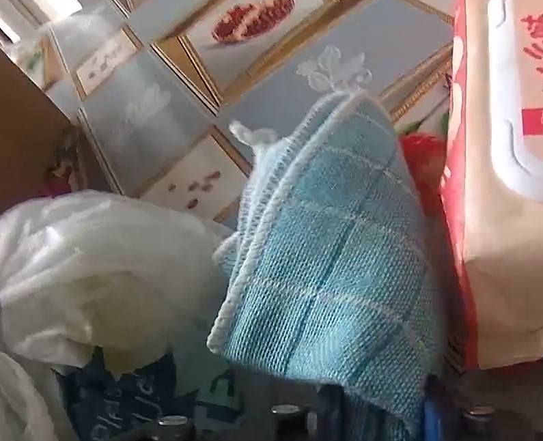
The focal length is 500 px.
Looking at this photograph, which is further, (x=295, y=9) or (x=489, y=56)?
(x=295, y=9)

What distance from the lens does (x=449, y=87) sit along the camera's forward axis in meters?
0.240

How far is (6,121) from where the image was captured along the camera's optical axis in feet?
1.070

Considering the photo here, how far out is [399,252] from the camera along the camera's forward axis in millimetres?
127

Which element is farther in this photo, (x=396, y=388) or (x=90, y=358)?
(x=90, y=358)

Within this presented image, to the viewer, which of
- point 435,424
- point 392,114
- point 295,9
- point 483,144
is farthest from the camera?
point 295,9

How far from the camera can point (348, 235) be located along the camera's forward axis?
0.132m

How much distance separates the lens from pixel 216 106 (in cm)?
30.9

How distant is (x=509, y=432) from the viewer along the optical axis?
7.5 centimetres

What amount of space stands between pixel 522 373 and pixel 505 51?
11.9 cm

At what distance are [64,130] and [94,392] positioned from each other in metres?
0.268

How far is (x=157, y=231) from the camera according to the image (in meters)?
0.207

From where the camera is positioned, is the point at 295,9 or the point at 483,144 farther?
the point at 295,9

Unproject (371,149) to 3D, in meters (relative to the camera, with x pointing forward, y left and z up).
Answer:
(0.145, -0.028, 0.021)

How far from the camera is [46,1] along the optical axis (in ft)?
4.906

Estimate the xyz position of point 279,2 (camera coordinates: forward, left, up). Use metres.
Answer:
(0.342, 0.000, 0.154)

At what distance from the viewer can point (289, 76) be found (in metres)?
0.293

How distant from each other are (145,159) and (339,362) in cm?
23.1

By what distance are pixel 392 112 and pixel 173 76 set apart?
17.2 cm

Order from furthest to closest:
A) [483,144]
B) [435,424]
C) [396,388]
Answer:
1. [483,144]
2. [396,388]
3. [435,424]

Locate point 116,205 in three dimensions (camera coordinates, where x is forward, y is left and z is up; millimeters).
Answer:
(217, 68, 7)

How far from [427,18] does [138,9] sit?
28.4cm

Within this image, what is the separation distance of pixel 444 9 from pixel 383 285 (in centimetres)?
21.6
